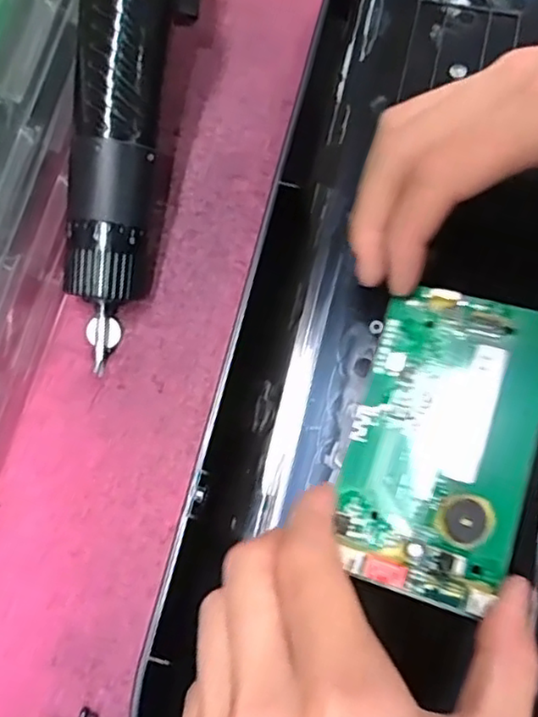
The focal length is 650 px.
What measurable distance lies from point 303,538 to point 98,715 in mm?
116

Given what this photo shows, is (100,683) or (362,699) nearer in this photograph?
(362,699)

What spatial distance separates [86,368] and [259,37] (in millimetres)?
183

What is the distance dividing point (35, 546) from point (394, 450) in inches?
5.74

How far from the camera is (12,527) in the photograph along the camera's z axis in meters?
0.262

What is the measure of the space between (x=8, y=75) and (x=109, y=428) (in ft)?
0.476

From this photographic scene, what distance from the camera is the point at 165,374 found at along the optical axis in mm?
275

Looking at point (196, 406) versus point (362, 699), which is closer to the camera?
point (362, 699)

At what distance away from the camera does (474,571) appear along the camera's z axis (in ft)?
0.678

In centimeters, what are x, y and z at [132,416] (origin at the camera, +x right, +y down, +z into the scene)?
(-5.6, 2.4, 27.1)

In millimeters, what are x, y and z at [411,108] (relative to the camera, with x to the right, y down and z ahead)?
(52, -90, 231)

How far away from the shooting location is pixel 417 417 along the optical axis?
227 mm

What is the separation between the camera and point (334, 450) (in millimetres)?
257

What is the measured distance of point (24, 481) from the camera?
268 mm

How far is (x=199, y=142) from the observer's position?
308 mm

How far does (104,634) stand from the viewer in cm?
24.7

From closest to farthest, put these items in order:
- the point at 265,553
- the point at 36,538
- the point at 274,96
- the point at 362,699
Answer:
the point at 362,699
the point at 265,553
the point at 36,538
the point at 274,96

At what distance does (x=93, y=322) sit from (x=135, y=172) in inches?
2.61

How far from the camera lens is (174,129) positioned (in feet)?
1.025

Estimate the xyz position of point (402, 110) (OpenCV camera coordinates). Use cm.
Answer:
(4.9, -9.1, 23.4)

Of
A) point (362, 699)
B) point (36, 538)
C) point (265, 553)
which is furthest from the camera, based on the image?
point (36, 538)

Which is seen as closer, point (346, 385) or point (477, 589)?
point (477, 589)

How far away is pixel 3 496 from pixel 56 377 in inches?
2.04
